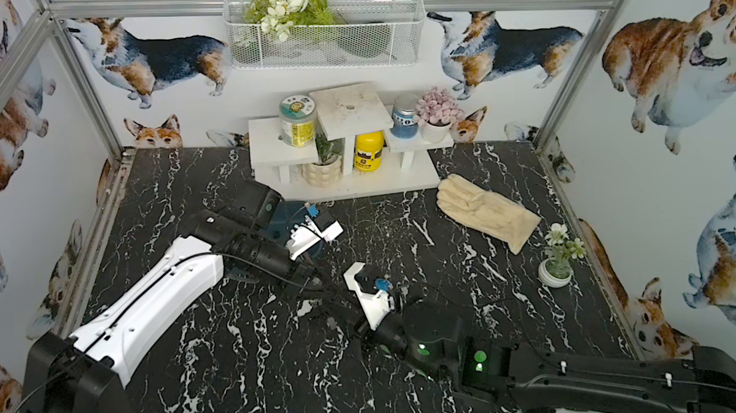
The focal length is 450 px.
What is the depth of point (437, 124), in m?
0.965
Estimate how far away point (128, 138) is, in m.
1.238
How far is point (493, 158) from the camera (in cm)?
121.7
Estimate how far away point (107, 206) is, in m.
1.161
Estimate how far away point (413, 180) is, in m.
1.155
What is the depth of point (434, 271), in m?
0.996
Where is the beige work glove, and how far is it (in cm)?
(500, 218), 108.4 cm
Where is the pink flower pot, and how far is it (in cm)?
(436, 113), 94.6 cm
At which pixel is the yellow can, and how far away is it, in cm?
(370, 146), 109.5 cm
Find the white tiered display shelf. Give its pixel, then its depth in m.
(351, 151), 1.098 m
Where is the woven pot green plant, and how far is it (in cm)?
(326, 172), 108.1 cm
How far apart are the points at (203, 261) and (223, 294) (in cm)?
44.7
